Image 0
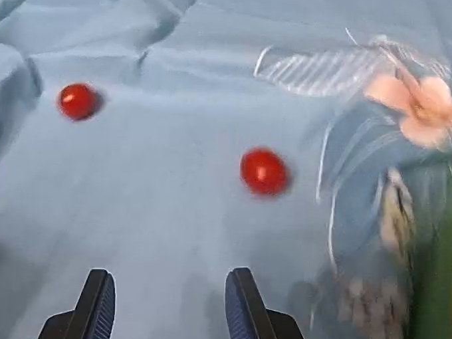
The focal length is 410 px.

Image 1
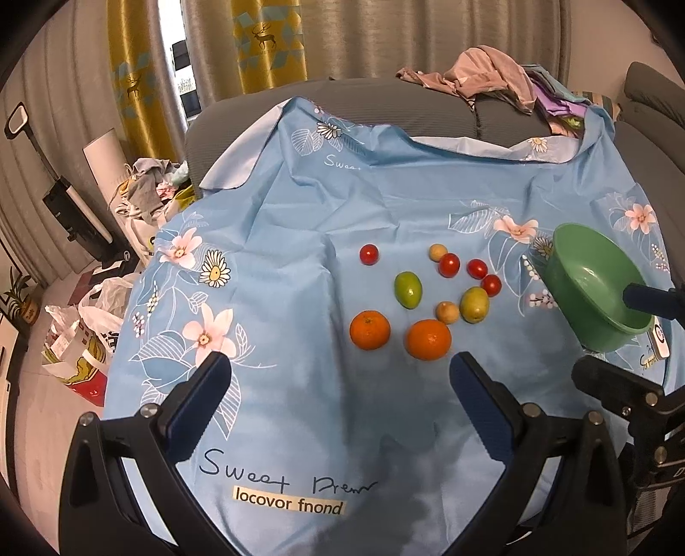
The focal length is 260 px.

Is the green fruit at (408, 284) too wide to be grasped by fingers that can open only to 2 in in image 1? No.
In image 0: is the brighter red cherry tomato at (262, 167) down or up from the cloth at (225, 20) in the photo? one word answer Down.
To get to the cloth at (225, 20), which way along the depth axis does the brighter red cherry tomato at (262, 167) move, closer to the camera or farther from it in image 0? Farther.
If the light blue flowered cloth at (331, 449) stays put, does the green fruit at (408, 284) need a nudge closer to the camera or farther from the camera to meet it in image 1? Closer.
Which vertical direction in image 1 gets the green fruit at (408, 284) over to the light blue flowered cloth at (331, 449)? Down.
